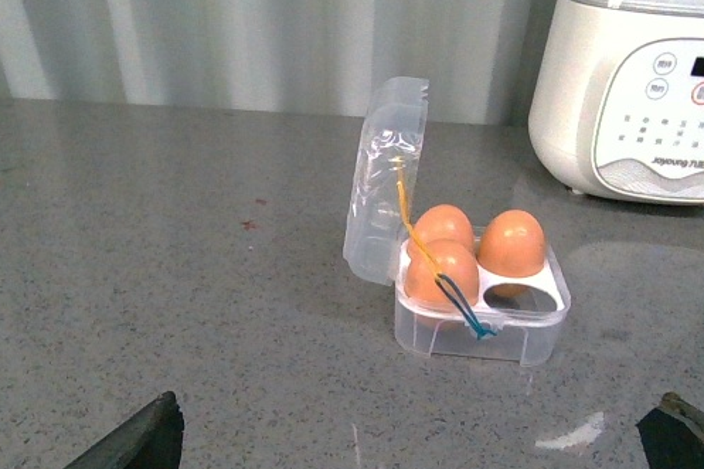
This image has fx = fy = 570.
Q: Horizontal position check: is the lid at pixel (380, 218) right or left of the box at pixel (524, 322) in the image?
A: left
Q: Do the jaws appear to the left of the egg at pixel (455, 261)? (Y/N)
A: Y.
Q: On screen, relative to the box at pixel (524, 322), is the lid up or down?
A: up
